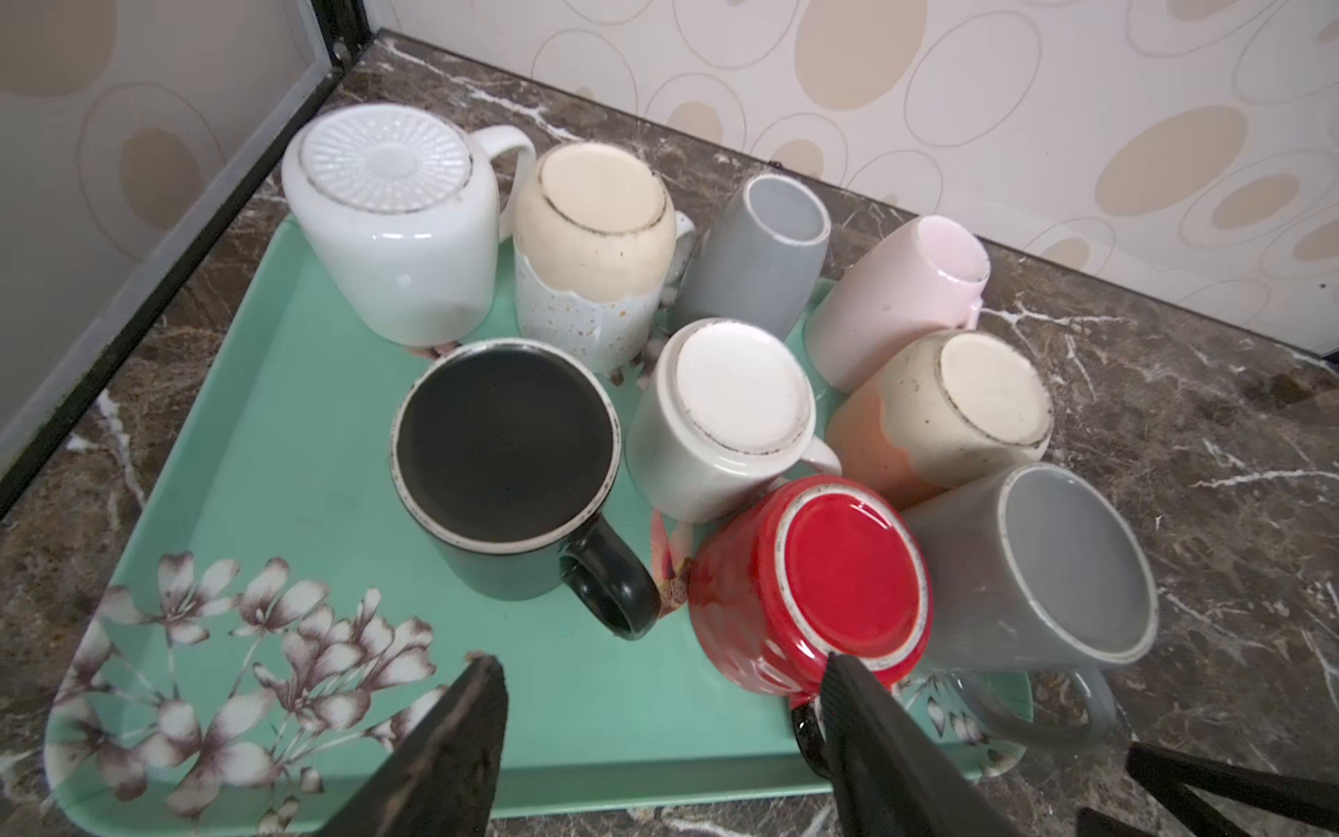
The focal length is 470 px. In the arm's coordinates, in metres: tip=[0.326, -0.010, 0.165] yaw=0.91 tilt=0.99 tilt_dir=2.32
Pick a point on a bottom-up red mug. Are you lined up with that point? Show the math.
Bottom-up red mug: pixel (855, 572)
Where the gripper would land if lowered vertically: (582, 696)
Error right in the image: about 0.100 m
Error up in the image: about 0.041 m
Image right, in the arm's axes = (cos(yaw), sin(yaw)) = (cos(0.91), sin(0.91)) = (0.614, 0.790)
Image up, in the arm's axes = (-sin(yaw), cos(yaw)) = (-0.790, 0.614)
Move = error right * image right + error up * image up = 0.100 * (0.614, 0.790) + 0.041 * (-0.790, 0.614) = (0.029, 0.104) m
New position = tip + move = (0.326, -0.010) + (0.029, 0.104) = (0.355, 0.094) m
Distance to move = sqrt(0.029^2 + 0.104^2) = 0.108 m
Lined up (within 0.02 m)? 0.108 >= 0.02, so no
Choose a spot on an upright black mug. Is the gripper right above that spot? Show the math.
Upright black mug: pixel (508, 448)
Where the gripper would land if lowered vertically: (582, 696)
Error right in the image: about -0.043 m
Error up in the image: about 0.073 m
Image right, in the arm's axes = (cos(yaw), sin(yaw)) = (cos(0.91), sin(0.91)) = (0.614, 0.790)
Image up, in the arm's axes = (-sin(yaw), cos(yaw)) = (-0.790, 0.614)
Move = error right * image right + error up * image up = -0.043 * (0.614, 0.790) + 0.073 * (-0.790, 0.614) = (-0.084, 0.011) m
New position = tip + move = (0.326, -0.010) + (-0.084, 0.011) = (0.242, 0.001) m
Distance to move = sqrt((-0.084)^2 + 0.011^2) = 0.085 m
Lined up (within 0.02 m)? 0.085 >= 0.02, so no
